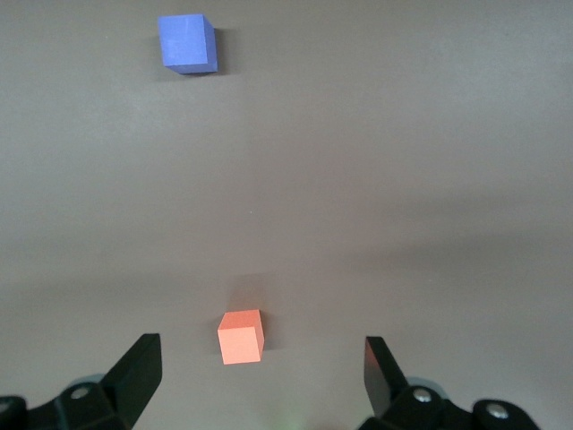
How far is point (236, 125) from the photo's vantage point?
534 millimetres

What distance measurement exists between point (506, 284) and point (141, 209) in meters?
0.625

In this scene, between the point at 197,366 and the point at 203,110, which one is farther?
the point at 197,366

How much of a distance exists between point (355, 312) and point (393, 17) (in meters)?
0.467

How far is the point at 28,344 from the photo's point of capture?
2.064 feet

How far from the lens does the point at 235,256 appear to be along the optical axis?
58.3cm

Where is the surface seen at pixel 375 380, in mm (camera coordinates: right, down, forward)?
(33, 62, 131)

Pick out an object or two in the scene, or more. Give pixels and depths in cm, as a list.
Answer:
- orange block (240,335): 55.3 cm
- purple block (187,43): 45.2 cm

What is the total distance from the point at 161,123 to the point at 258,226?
8.68 inches

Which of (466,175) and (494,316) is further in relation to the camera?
(494,316)

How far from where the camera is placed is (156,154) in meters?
0.546

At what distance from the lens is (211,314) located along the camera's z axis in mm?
609

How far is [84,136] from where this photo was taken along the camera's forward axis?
0.542 m

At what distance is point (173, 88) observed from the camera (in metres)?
0.523

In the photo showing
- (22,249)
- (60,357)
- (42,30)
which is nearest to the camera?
(42,30)

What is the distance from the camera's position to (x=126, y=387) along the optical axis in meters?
0.118

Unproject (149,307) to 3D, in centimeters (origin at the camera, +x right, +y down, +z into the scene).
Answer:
(-24.5, 16.1, 60.9)

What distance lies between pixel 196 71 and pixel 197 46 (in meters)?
0.049
